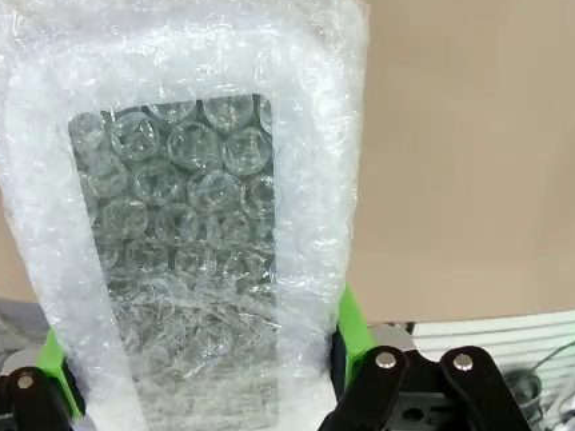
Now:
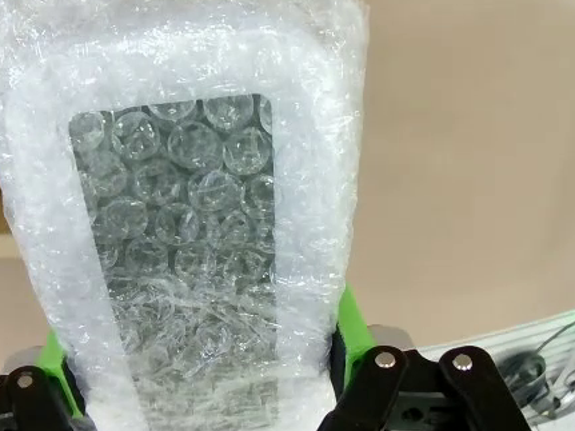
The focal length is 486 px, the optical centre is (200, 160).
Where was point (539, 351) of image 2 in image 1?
[535, 370]
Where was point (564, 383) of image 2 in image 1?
[558, 411]
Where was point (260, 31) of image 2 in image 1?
moved
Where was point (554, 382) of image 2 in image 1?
[548, 409]
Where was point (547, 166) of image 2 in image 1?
[554, 130]
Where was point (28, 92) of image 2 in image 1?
moved
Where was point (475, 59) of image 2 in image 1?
[485, 6]
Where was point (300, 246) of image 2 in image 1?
moved
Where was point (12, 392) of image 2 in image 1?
on the gripper
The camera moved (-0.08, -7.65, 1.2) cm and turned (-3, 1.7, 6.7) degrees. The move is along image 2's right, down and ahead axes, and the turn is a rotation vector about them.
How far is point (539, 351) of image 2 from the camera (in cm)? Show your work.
Same point in image 1: (535, 370)
Lens distortion: too large to triangulate
Estimated depth ≈ 66.3 cm
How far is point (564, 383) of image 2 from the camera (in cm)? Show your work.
Same point in image 1: (558, 411)
Lens distortion: too large to triangulate
Estimated depth ≈ 73.1 cm
